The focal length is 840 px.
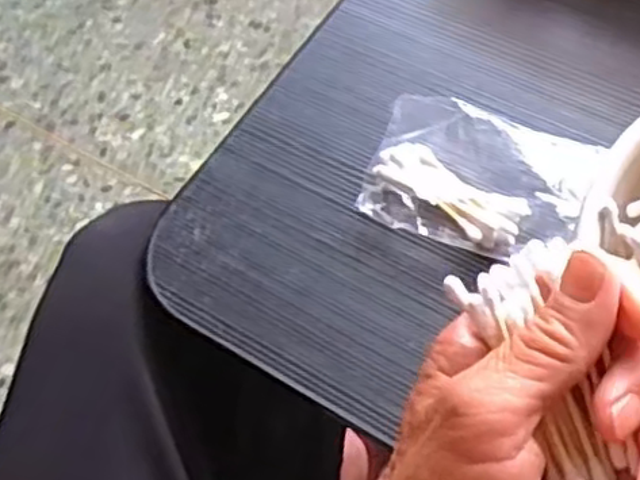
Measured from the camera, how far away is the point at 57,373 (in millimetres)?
427

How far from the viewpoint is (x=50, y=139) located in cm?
113.8

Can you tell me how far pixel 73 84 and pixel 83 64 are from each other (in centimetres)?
3.4

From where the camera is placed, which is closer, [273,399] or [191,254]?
[191,254]

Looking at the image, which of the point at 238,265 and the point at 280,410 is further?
the point at 280,410

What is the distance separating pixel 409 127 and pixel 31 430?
0.222m

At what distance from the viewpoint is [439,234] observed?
39.1cm

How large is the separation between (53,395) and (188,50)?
799 millimetres

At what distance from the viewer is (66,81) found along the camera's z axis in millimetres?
1169

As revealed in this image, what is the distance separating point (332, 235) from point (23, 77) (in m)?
0.903

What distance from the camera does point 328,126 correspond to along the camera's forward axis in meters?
0.434

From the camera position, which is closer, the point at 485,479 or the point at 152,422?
the point at 485,479

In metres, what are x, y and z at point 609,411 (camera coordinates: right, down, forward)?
(0.079, 0.047, 0.224)

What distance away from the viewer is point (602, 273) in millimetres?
229

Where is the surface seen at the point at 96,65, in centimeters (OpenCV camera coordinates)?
(-28.8, -23.4, 117.5)

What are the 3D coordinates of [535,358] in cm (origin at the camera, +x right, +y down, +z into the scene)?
(6.0, 3.3, 22.9)

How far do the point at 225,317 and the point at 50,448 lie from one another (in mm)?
99

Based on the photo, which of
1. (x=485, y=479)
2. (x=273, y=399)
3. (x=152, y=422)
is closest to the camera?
(x=485, y=479)

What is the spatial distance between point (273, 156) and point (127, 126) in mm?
724

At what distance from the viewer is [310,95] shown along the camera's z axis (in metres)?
0.445

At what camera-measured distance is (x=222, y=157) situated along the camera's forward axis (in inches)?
17.35

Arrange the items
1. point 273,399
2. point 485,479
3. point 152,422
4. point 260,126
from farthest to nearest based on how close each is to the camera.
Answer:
point 273,399
point 260,126
point 152,422
point 485,479

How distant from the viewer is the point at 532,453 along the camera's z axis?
0.750 ft
